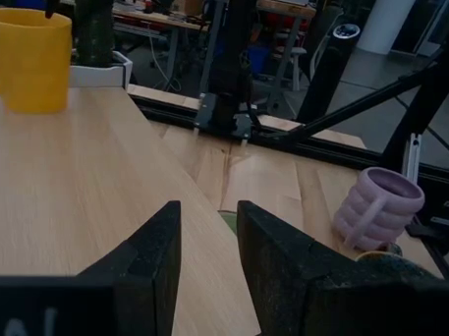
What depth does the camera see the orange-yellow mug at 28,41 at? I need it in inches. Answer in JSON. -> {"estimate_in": 12.3}
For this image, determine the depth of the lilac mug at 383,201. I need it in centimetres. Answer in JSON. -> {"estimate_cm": 41.9}
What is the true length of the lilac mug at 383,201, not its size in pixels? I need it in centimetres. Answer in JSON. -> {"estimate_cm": 12.9}
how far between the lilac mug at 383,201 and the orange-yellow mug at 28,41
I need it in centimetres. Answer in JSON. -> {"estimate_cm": 46.5}
